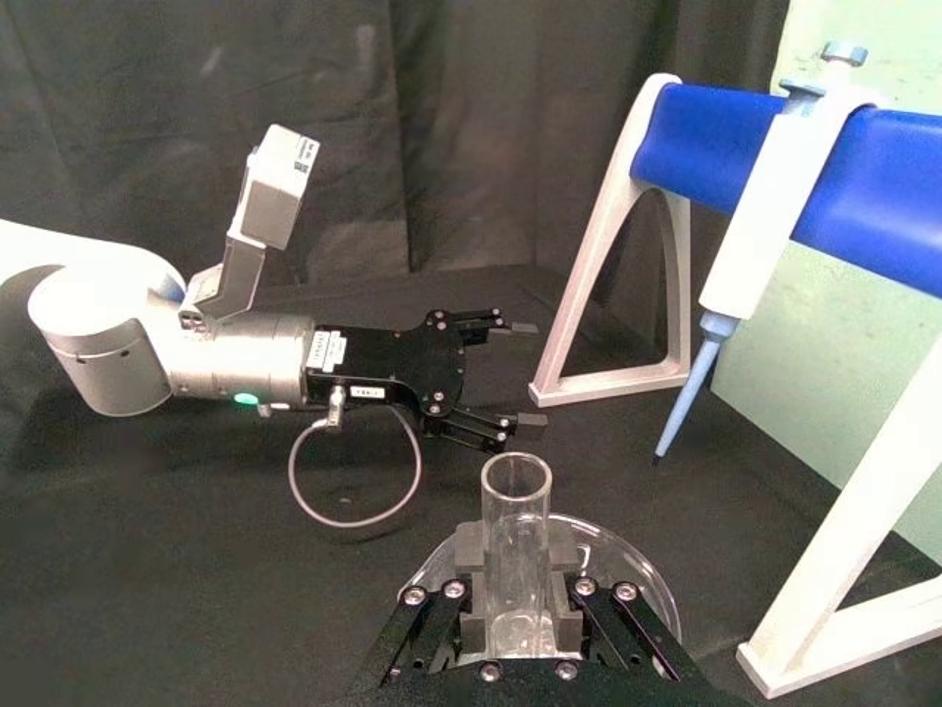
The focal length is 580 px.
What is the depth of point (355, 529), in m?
0.393
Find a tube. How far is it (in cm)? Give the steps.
Location: (515, 477)
Edges: (484, 555), (548, 555)
Size in the image = 548 - 484 = 64 px
True size ≈ 1.5 cm
Distance = focal length * true size / size in the image = 580 * 1.5 / 64 = 13.6 cm
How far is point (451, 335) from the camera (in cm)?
38.5
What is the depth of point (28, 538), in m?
0.379
